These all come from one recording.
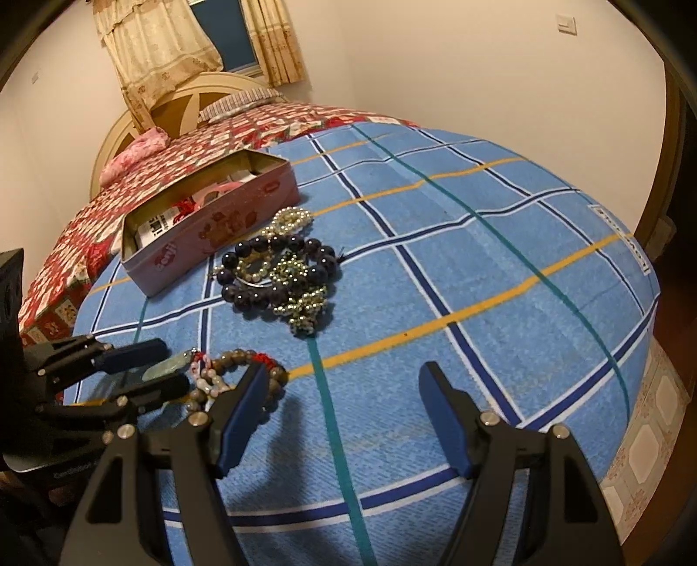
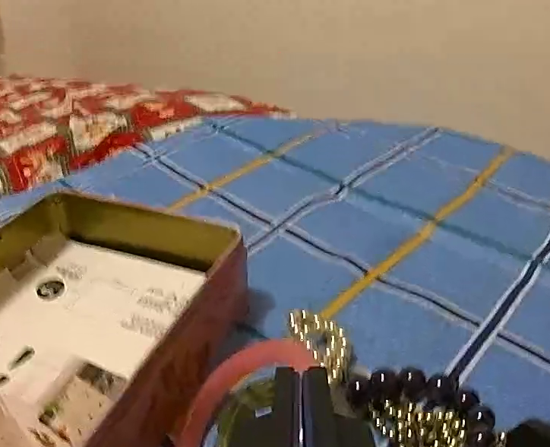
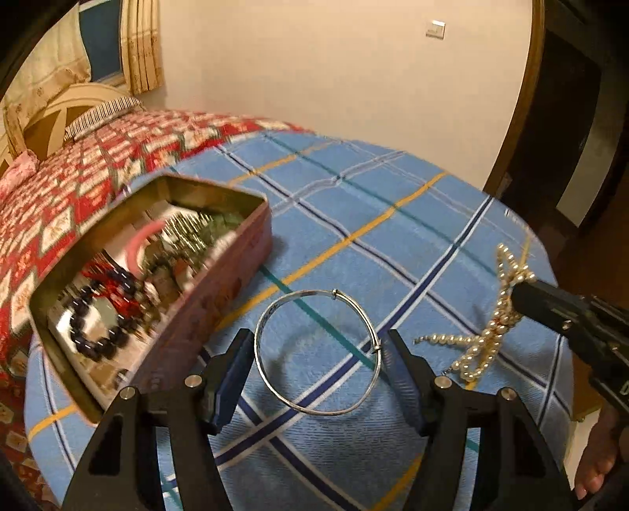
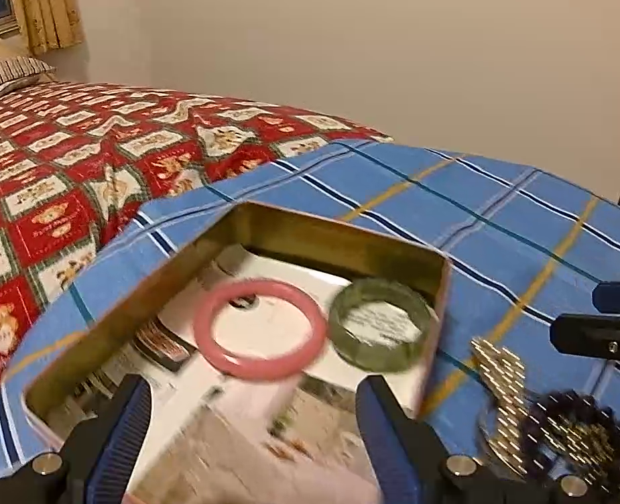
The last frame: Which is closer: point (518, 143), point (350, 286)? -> point (350, 286)
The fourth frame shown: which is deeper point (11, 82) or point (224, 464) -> point (11, 82)
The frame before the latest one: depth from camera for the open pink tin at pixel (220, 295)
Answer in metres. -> 0.148 m
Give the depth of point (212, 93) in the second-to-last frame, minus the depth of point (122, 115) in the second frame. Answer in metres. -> 1.024 m
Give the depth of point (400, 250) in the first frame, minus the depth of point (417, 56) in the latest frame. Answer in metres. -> -1.056 m
